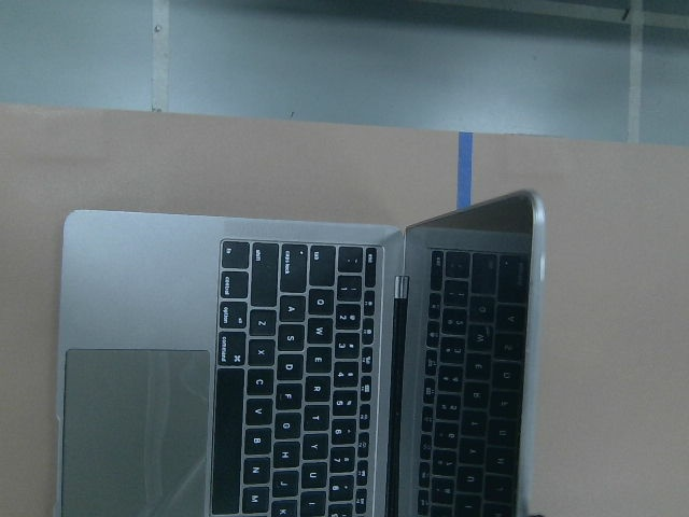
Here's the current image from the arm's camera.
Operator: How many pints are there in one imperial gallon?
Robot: Eight pints.
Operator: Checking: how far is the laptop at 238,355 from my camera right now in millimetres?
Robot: 323 mm
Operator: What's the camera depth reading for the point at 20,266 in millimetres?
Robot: 313 mm
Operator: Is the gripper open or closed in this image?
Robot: That cannot be determined, as the gripper's fingers are not clearly visible in the image.
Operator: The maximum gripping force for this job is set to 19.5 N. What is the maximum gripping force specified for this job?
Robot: 19.5 N.
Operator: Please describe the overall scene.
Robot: An open grey laptop with a black keyboard rests sideways on a brown surface, and its keys are reflected in the dark screen. A short strip of blue lies on the brown surface behind it. A bluish-grey area with pale strips is visible along the top of the image.
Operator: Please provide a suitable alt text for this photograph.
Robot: An open grey laptop with black keys, viewed from above and turned sideways on a brown surface.
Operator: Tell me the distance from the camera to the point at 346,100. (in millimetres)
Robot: 1186 mm
